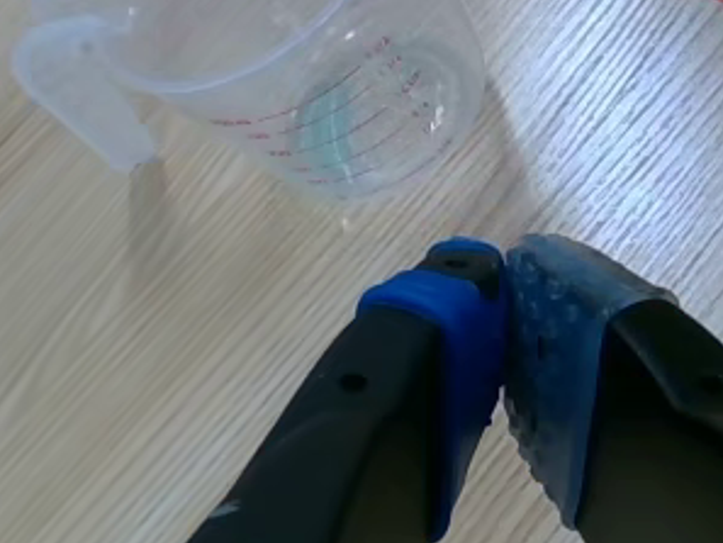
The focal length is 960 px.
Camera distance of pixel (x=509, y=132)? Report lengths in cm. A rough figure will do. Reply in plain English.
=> About 29 centimeters from the camera.
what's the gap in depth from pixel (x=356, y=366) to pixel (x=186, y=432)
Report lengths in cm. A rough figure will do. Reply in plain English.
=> Pixel (x=186, y=432) sits 19 centimeters further back.
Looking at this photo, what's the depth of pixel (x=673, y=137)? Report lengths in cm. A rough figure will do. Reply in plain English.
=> Roughly 26 centimeters from the viewpoint.
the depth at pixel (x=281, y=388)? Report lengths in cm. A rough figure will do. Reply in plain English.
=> Looks like 28 centimeters.
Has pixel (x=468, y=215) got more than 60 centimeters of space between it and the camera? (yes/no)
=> No
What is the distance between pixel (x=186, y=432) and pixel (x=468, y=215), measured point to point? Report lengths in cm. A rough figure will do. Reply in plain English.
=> Looks like 11 centimeters.
